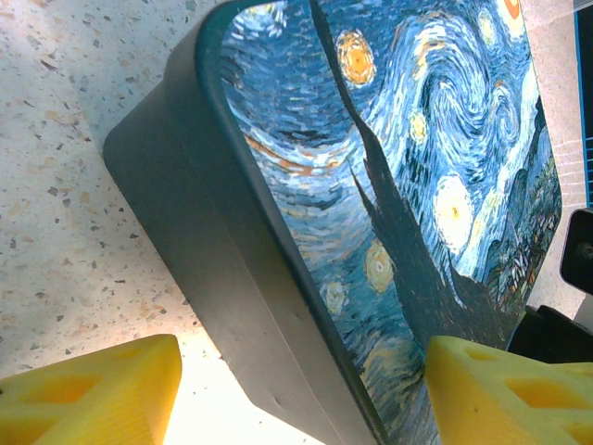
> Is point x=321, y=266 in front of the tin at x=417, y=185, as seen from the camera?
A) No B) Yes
B) Yes
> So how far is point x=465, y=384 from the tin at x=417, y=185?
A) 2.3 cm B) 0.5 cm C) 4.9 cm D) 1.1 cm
C) 4.9 cm
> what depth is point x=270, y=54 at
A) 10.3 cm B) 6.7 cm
B) 6.7 cm
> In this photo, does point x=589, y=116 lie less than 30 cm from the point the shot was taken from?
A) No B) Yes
A) No
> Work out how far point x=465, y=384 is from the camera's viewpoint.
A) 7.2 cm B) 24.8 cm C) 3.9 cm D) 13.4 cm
A) 7.2 cm
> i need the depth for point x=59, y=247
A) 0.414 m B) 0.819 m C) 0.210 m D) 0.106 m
D) 0.106 m
